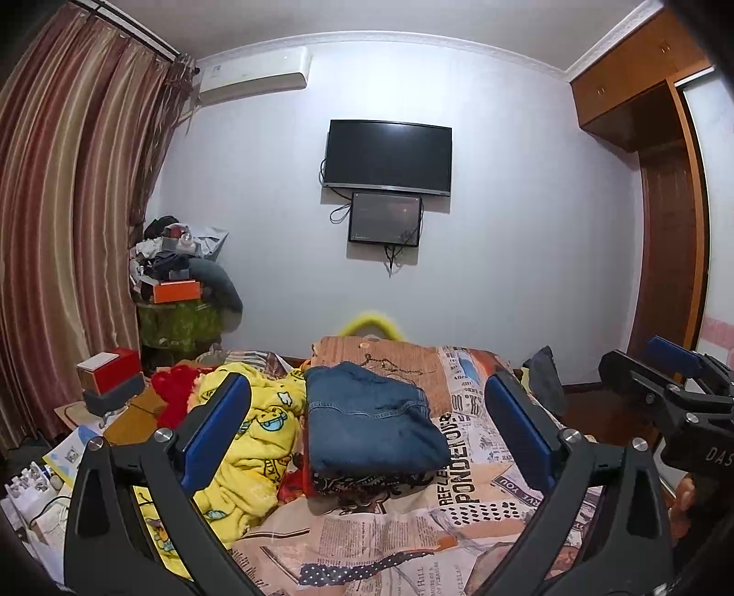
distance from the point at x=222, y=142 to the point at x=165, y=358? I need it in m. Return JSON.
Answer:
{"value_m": 1.46}
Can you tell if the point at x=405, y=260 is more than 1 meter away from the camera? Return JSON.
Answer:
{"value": true}
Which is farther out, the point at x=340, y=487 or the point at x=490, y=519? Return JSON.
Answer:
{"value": "point at x=340, y=487"}
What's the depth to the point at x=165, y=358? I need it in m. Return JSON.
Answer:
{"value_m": 1.35}
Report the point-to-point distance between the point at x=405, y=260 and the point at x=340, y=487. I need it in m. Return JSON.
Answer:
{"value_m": 1.33}
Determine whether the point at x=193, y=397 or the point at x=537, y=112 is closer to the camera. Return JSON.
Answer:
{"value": "point at x=193, y=397"}
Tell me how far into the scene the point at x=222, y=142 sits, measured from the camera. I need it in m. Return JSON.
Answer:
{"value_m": 1.53}
